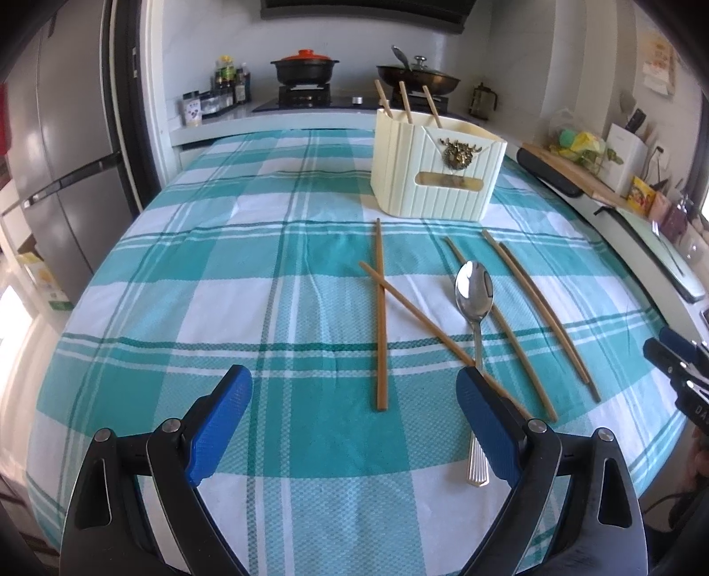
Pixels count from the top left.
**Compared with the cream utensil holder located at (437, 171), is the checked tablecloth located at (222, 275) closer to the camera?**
Yes

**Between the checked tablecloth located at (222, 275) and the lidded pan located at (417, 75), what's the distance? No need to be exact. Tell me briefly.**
I get 90 cm.

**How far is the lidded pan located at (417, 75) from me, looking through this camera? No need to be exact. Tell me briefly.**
Looks like 68 cm.

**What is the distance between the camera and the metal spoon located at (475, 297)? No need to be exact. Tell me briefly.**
It's about 23 cm away.

